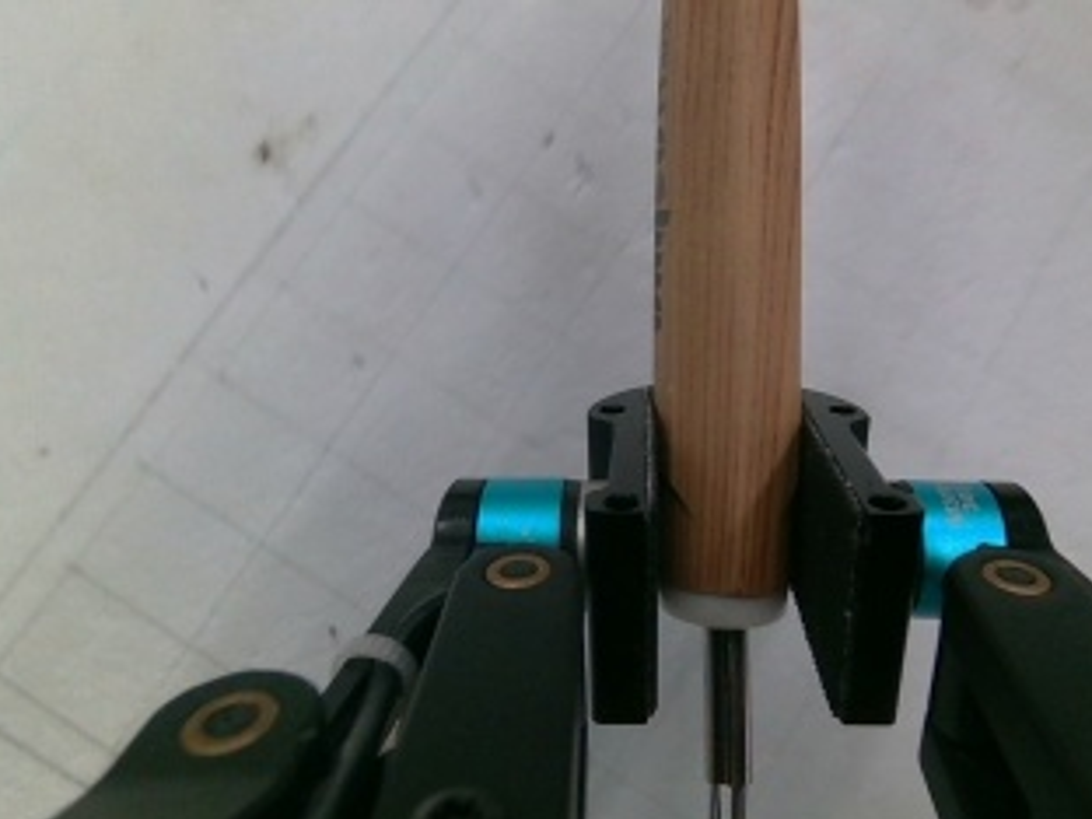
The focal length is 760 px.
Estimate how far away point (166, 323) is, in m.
0.135
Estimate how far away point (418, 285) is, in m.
0.139
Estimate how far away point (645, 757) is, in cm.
12.9
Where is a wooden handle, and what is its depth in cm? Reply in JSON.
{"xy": [726, 365], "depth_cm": 8.8}
